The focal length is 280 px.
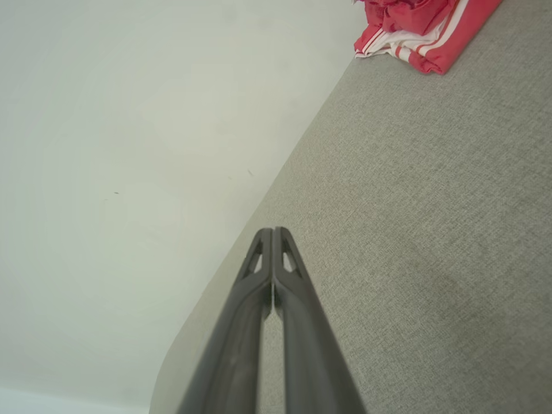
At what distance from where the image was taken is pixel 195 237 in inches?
28.61

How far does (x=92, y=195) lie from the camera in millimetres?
646

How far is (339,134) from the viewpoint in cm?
34.1

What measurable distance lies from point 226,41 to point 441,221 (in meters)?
0.502

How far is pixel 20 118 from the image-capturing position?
0.538 metres

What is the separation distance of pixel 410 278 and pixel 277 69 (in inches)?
19.24

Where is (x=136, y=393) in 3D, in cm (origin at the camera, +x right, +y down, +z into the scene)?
(-52.6, 70.2, 105.4)

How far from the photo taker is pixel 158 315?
85.9cm

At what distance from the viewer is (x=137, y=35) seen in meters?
0.498

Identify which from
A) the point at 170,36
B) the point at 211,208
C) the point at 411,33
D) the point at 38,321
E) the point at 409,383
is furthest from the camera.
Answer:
the point at 38,321

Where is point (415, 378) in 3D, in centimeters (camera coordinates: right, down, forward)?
(7.7, 9.5, 15.2)

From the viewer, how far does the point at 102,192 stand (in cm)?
64.4

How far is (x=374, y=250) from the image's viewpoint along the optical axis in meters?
0.210

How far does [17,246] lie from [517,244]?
0.948m

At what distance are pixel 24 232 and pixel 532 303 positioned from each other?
91.2cm

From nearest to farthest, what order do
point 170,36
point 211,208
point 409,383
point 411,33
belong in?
point 409,383 < point 411,33 < point 170,36 < point 211,208

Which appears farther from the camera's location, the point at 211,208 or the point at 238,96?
the point at 211,208

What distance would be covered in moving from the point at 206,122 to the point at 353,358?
52.0 cm

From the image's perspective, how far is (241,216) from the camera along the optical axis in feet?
2.306

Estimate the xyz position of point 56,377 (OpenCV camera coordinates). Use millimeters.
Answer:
(-769, 597, 967)

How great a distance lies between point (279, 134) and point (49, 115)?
45.5cm

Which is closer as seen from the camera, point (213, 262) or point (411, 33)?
point (411, 33)

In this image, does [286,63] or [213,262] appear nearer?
[286,63]
